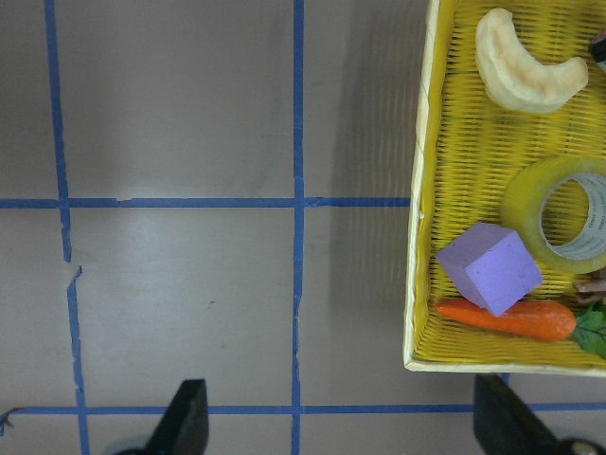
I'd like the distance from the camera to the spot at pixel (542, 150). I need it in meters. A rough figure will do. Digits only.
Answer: 0.45
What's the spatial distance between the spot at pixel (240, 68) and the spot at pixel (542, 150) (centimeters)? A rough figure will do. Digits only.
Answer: 32
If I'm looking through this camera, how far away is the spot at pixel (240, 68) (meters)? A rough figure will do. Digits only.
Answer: 0.44
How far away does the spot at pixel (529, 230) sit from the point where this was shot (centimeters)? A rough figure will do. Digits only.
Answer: 41
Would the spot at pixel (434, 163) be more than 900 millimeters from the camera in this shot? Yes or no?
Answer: no
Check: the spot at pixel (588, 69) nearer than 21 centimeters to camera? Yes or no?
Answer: no
